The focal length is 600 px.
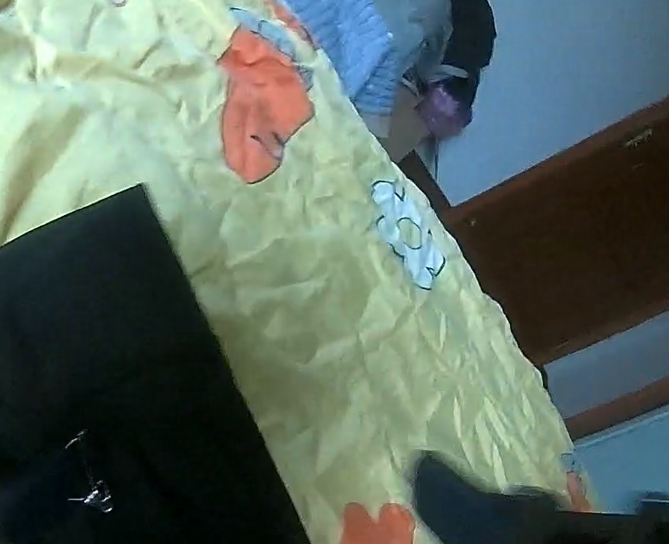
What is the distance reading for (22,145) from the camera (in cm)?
21.9

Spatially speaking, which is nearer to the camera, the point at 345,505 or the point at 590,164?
the point at 345,505

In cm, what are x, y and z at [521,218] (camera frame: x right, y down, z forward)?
(78.5, -22.8, 242.9)

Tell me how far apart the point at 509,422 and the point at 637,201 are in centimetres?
209.7

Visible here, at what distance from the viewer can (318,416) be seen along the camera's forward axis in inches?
12.33

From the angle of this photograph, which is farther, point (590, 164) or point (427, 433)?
point (590, 164)

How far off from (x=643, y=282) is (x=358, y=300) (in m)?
2.445

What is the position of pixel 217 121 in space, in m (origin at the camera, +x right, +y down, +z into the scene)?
(-0.069, -0.093, 0.355)

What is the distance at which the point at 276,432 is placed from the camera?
11.01 inches

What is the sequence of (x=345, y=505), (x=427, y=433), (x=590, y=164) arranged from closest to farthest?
(x=345, y=505) → (x=427, y=433) → (x=590, y=164)

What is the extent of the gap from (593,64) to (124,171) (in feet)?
7.523

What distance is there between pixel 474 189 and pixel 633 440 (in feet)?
4.361

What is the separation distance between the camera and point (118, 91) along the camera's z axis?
286 mm

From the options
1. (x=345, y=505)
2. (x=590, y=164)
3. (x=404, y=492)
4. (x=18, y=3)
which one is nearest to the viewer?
(x=18, y=3)

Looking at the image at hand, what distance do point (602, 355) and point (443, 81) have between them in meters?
1.433

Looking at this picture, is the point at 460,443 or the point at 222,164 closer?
the point at 222,164

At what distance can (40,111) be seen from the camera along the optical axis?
23.3cm

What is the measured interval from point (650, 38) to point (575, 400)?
157.5cm

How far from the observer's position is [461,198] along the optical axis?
2.523 m

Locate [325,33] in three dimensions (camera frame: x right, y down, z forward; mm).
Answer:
(-6, -318, 760)

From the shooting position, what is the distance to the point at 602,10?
6.534 feet

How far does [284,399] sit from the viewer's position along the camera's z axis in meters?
0.296

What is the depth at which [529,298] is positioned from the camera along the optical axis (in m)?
2.589
